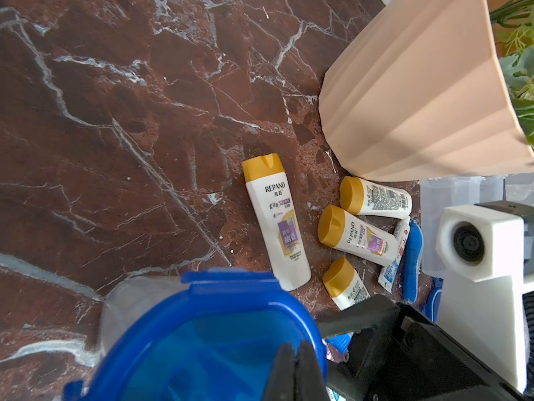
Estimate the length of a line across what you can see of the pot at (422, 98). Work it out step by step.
True span ≈ 17.4 cm
Opposite edges: (320, 116), (498, 62)
Apparent span = sqrt((498 - 320)^2 + (116 - 62)^2) = 186 px
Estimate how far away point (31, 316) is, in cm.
16.6
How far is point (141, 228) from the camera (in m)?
0.21
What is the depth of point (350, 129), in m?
0.29
